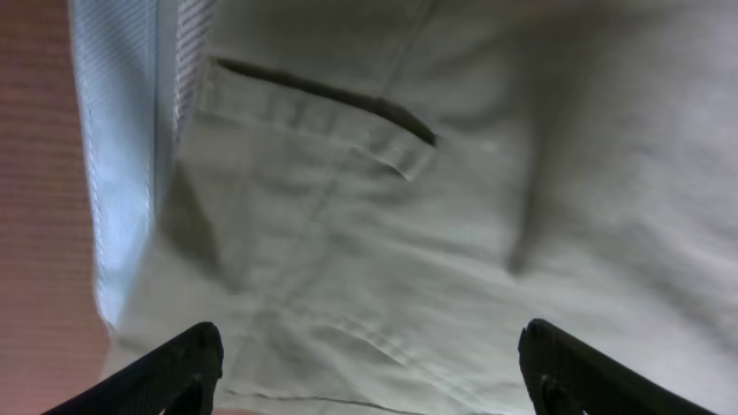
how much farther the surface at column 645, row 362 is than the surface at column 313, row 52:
0.088 m
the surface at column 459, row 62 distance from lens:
0.085 m
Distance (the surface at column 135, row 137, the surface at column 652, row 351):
0.211 m
